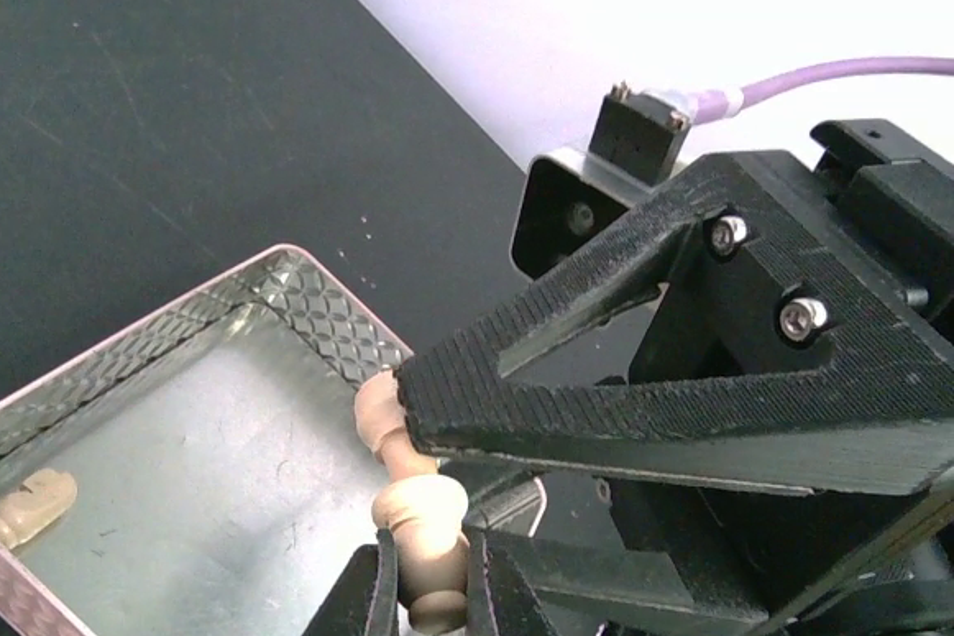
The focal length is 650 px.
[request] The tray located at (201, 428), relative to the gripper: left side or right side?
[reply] left
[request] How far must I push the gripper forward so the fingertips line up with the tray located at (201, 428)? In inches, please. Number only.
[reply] 6.3
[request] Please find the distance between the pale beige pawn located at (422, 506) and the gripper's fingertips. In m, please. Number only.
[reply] 0.013
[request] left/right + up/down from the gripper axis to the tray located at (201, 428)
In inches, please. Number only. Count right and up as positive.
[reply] -3.9, -2.8
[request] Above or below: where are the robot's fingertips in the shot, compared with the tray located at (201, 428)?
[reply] below
